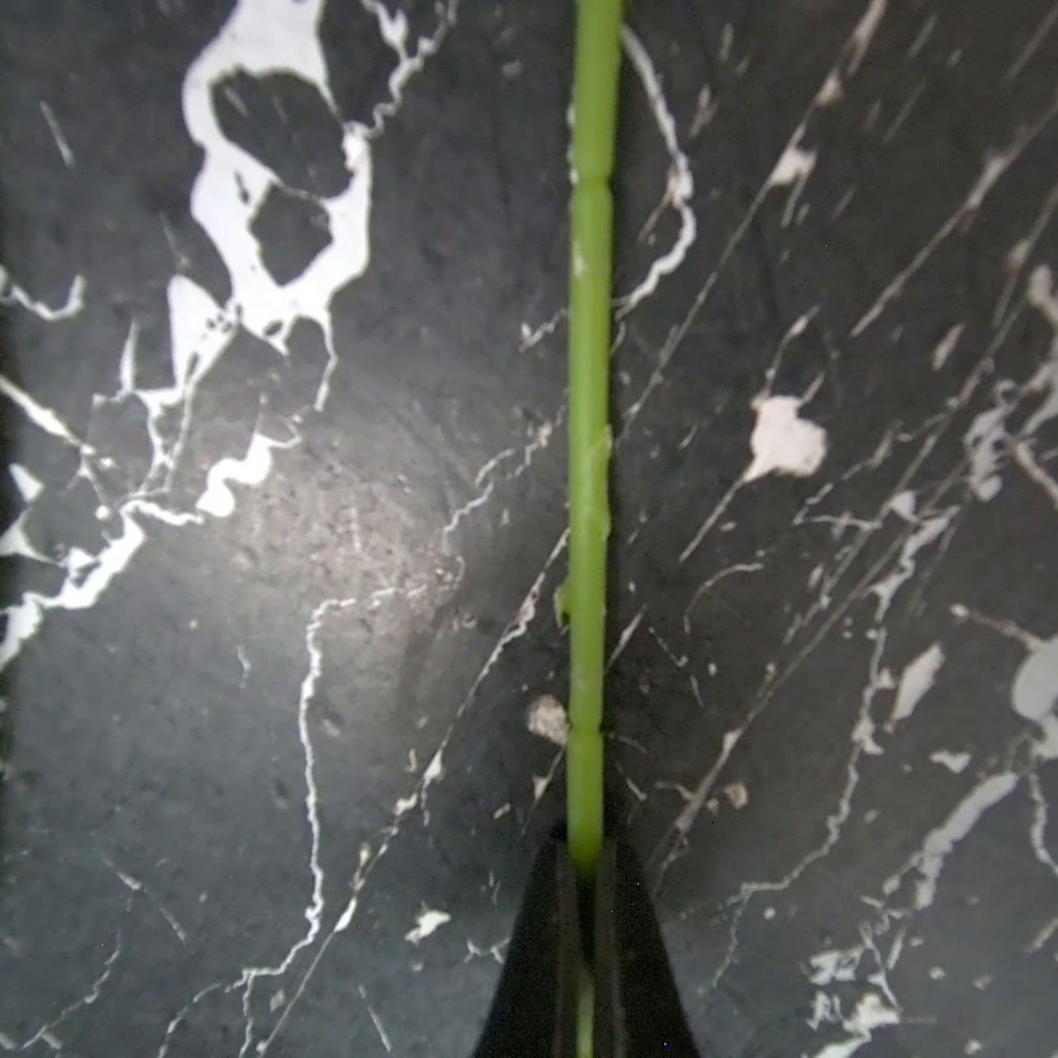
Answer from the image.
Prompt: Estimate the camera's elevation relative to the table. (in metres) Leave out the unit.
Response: 0.074

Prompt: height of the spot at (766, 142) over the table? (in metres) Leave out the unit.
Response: 0.000

